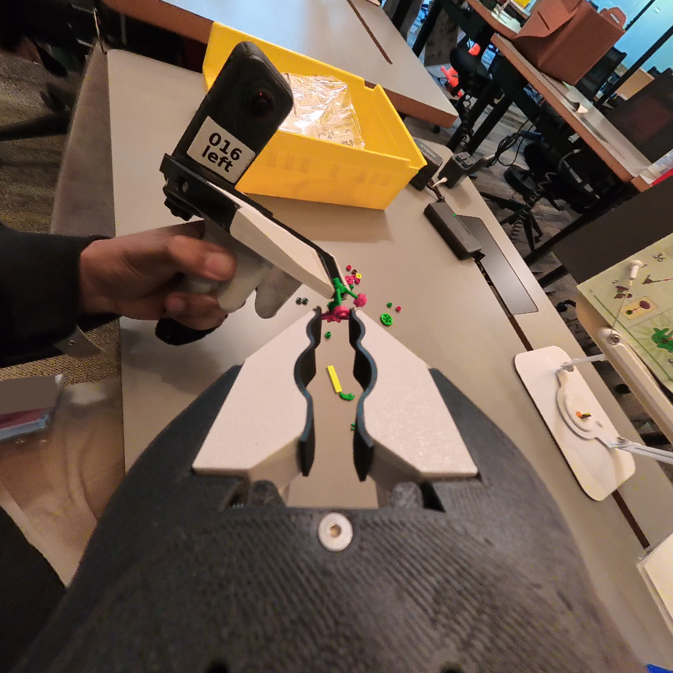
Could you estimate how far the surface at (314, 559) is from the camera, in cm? 4.6 cm
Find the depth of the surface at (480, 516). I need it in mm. 56 mm
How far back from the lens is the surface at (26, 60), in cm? 115.6 cm
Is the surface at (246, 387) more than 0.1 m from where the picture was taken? No
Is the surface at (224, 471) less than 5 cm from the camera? No
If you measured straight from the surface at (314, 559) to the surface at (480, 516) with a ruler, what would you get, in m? 0.033 m
